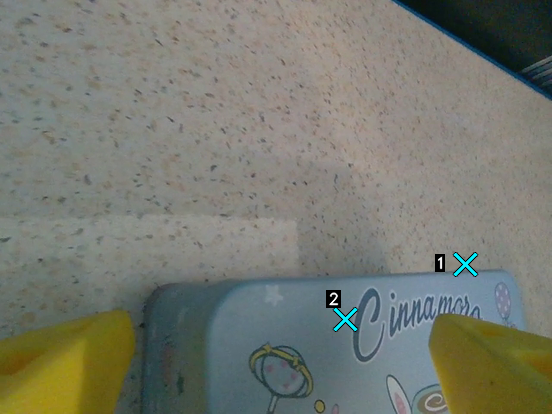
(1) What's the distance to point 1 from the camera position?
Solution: Point 1 sits about 11.4 inches away.
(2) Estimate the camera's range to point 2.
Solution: 4.1 inches.
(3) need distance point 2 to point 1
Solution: approx 9.2 inches
